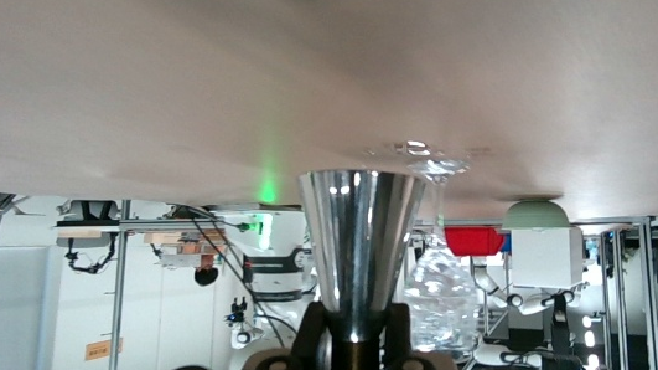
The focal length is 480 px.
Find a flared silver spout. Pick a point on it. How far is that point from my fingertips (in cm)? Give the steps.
Where the fingertips would meet: pixel (356, 348), depth: about 16.4 cm
Flared silver spout: pixel (359, 210), depth: about 13.3 cm
Forward = object depth - fingertip depth = 13.3 - 16.4 = -3.1 cm
Right of the fingertips: about 0.3 cm
Down from the fingertips: about -5.0 cm
Straight-line distance = sqrt(forward^2 + right^2 + down^2) = sqrt((-3.1)^2 + 0.3^2 + (-5.0)^2) = 5.9 cm
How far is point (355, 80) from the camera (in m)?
0.245
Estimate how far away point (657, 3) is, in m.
0.165
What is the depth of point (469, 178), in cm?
61.5
